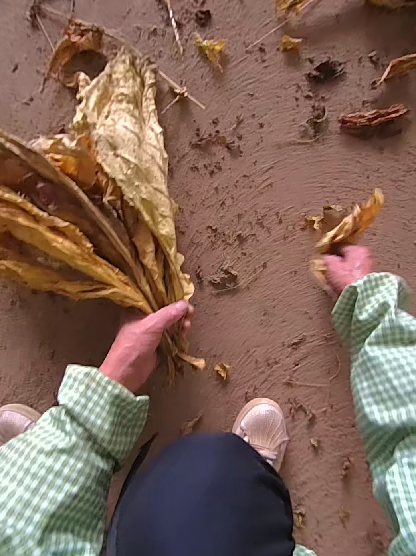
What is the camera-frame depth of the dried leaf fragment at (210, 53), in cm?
45.6
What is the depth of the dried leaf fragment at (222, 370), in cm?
48.8
